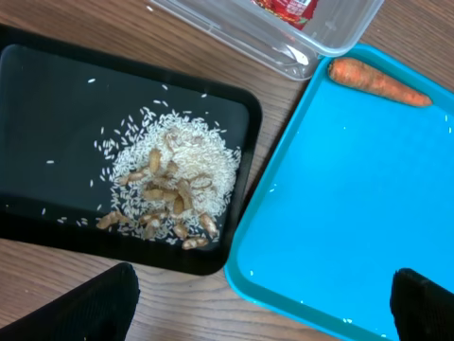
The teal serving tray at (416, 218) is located 32 centimeters from the end effector's fingertips.
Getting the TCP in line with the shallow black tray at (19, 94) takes 24 centimeters left and 1 centimeter up.
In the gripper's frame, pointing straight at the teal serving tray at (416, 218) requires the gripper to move down.
